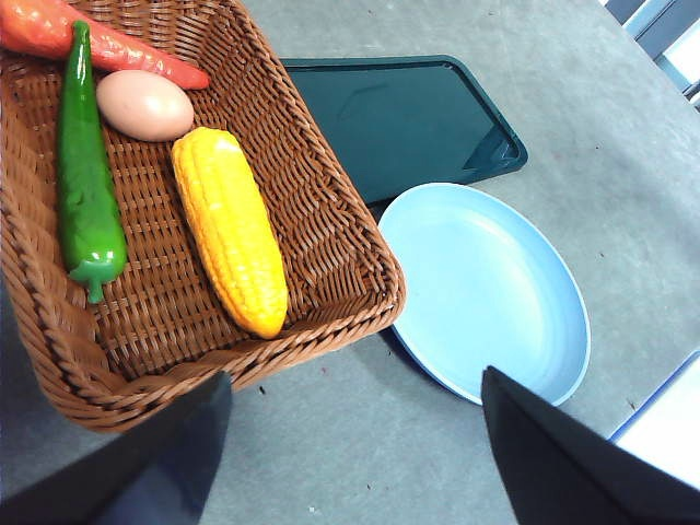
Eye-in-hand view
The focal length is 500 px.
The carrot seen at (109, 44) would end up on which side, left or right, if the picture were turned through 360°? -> left
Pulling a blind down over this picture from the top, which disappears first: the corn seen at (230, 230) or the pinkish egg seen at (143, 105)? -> the pinkish egg
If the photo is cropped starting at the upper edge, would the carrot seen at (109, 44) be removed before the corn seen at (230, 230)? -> yes
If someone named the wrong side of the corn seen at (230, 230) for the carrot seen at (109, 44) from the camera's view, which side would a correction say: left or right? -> left
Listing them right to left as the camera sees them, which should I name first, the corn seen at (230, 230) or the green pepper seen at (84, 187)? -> the corn
